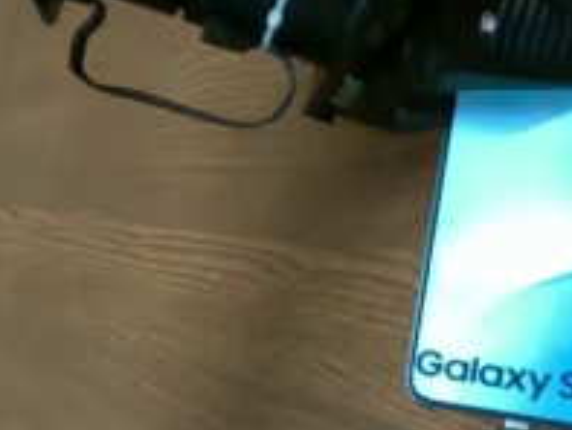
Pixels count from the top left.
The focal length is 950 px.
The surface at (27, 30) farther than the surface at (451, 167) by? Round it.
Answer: roughly 51 centimetres
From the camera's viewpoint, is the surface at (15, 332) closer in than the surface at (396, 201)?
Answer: no
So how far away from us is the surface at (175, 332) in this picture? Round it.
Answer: roughly 55 centimetres
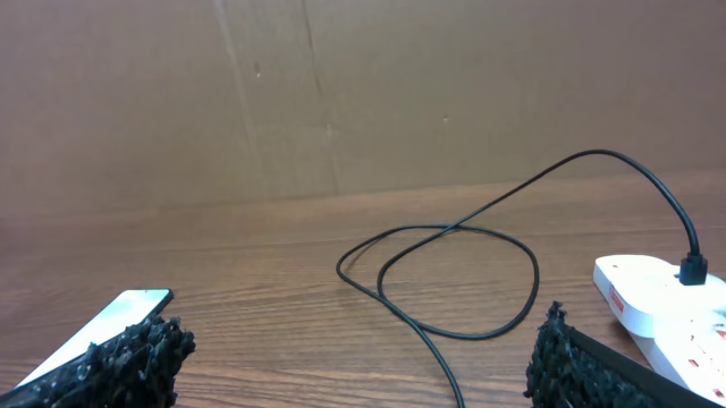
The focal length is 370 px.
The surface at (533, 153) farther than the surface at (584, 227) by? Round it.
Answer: roughly 13 centimetres
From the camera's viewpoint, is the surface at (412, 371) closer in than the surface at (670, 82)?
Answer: yes
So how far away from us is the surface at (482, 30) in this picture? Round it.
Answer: roughly 52 centimetres
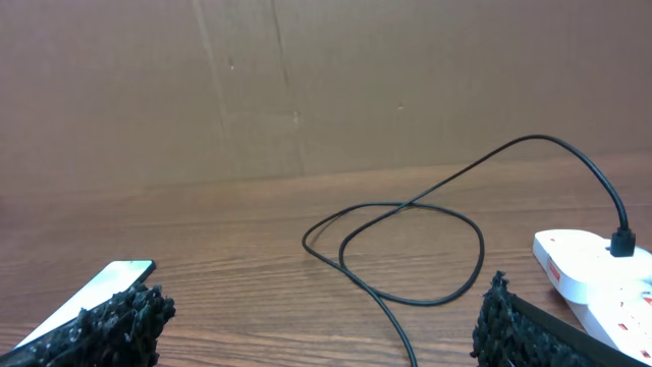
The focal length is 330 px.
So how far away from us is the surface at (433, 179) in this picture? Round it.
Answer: roughly 56 centimetres
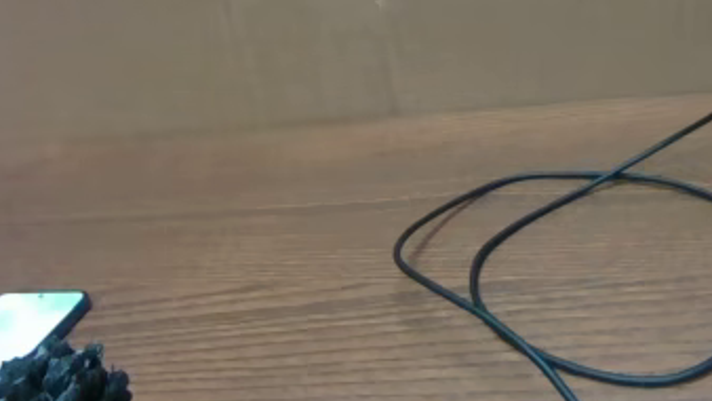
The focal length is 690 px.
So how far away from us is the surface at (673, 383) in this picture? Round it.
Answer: roughly 32 centimetres
